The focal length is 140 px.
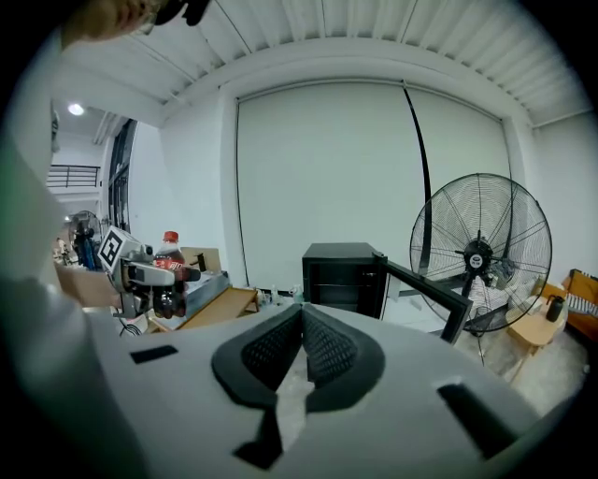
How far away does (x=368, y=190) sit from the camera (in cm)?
113.2

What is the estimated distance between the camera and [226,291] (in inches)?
43.75

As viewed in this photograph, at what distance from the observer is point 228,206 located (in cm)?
122.6

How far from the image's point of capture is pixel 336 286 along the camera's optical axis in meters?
0.76

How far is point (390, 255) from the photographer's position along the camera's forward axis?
118.0 centimetres

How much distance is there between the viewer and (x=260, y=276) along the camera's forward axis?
142.2 centimetres

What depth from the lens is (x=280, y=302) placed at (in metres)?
1.28

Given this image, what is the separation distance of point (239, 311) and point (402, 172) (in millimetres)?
1756

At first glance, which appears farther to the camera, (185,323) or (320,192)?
(320,192)

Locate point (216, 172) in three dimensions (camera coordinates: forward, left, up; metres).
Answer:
(1.109, 0.795, 0.618)

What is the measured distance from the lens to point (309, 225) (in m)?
1.26

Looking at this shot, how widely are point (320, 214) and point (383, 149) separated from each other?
0.86 metres

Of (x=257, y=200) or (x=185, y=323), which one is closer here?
(x=185, y=323)

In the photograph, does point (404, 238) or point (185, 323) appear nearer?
point (185, 323)

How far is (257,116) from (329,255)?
5.143 ft

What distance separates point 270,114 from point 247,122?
0.27 metres

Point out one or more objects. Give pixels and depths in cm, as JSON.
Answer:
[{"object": "fridge", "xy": [342, 276], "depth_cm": 71.5}, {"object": "cola bottle", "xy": [172, 259], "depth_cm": 19.8}]

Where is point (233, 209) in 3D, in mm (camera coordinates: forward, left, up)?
(1286, 683, 300)
